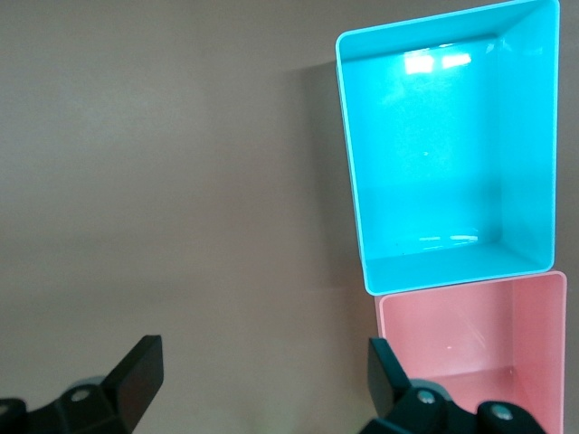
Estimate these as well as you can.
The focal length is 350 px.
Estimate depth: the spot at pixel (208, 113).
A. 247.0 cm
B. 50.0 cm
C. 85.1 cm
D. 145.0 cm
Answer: B
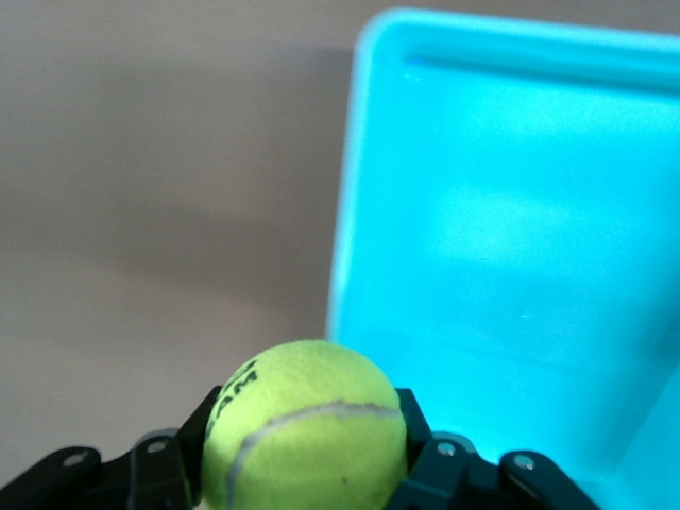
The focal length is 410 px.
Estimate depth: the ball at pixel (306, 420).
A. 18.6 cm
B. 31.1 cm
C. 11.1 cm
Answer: C
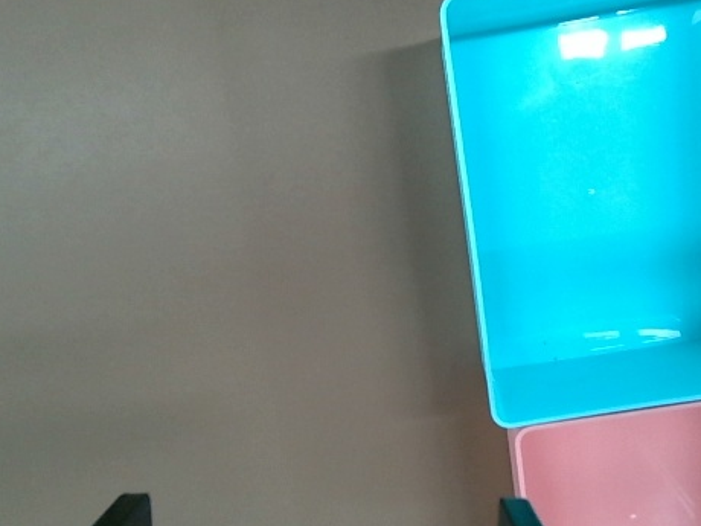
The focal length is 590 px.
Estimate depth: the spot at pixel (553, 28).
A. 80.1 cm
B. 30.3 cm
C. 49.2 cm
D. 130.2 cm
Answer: C
